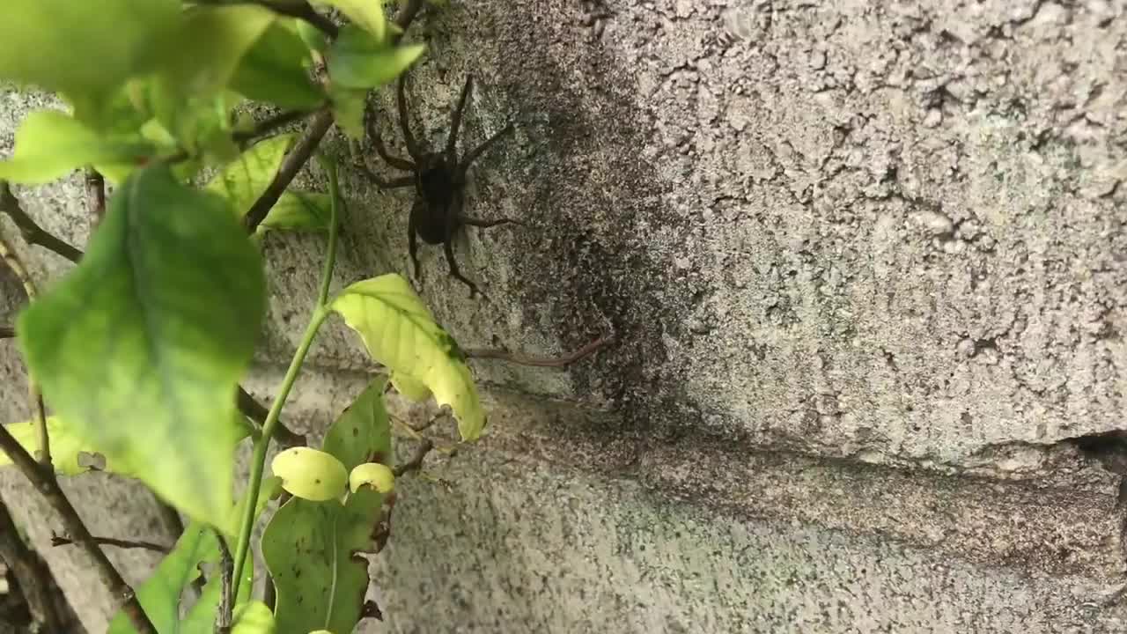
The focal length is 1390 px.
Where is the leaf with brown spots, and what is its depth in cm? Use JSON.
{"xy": [329, 532], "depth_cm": 43.1}
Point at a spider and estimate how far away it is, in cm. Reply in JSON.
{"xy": [435, 183], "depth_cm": 40.8}
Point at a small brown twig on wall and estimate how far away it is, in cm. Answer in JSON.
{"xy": [540, 359], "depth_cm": 43.1}
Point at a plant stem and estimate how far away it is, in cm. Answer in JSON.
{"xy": [284, 392], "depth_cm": 39.1}
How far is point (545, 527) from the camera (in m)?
0.474
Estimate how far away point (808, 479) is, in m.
0.415
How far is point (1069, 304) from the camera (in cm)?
35.0
